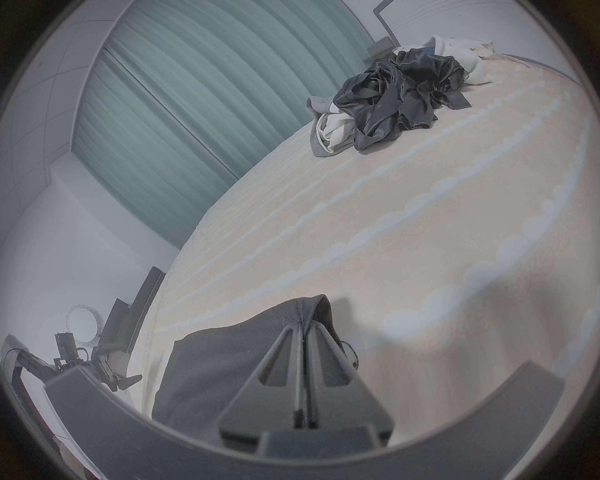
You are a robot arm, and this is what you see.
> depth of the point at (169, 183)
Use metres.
1.478 m
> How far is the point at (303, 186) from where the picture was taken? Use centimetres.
28.2 cm
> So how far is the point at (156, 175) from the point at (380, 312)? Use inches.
89.2 in
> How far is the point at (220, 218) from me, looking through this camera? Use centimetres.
63.2 cm
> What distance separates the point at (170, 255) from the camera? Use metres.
2.027 m
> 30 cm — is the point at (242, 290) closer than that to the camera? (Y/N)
Y
